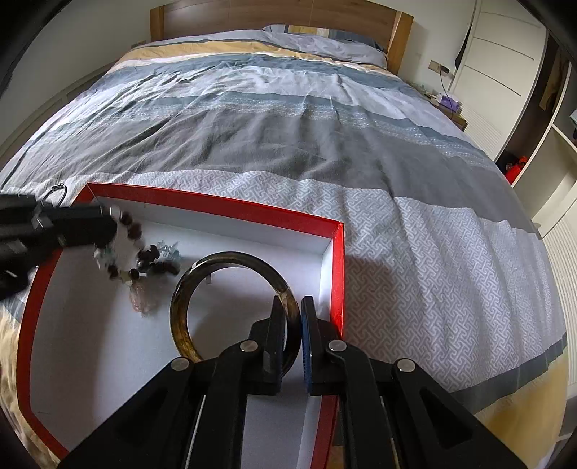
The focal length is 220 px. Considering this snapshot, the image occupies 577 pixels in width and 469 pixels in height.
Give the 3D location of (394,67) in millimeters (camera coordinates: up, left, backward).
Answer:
(1209, -681, -1021)

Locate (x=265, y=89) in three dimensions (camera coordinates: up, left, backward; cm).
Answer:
(31.1, 5.6, -36.0)

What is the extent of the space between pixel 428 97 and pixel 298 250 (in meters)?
1.721

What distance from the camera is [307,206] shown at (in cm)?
17.6

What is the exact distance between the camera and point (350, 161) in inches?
8.76

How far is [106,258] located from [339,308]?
167 millimetres

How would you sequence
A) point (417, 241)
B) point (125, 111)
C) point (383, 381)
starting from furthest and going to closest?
point (125, 111)
point (417, 241)
point (383, 381)

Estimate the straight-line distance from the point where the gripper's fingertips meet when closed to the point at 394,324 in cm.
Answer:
6.8

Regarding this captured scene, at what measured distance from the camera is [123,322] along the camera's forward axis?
112mm

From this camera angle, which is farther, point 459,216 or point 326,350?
point 459,216

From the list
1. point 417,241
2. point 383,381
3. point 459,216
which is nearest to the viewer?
point 383,381

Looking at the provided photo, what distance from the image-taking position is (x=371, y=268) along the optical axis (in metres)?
0.153

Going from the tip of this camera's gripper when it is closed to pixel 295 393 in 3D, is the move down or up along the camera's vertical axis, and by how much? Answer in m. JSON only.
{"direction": "down", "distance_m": 0.047}

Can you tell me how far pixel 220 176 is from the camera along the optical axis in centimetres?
18.9

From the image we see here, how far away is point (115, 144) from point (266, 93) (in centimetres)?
27.7

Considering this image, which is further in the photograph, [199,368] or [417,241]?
[417,241]

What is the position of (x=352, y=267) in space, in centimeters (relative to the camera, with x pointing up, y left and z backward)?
(-1.5, -4.1, -15.2)

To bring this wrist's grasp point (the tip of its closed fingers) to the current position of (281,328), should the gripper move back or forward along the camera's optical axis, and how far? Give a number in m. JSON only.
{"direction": "back", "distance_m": 0.041}

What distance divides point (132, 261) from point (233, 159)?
136 mm

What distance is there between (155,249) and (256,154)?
13.7 centimetres

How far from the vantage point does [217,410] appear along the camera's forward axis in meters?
0.044

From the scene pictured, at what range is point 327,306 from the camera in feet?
0.390

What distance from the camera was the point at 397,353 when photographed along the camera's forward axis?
120 mm

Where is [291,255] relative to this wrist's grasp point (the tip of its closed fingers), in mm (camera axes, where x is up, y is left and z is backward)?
(30, 2, -19)

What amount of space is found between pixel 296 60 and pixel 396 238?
0.912m

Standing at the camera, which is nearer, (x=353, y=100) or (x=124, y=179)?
(x=124, y=179)

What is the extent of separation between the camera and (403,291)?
0.145 m
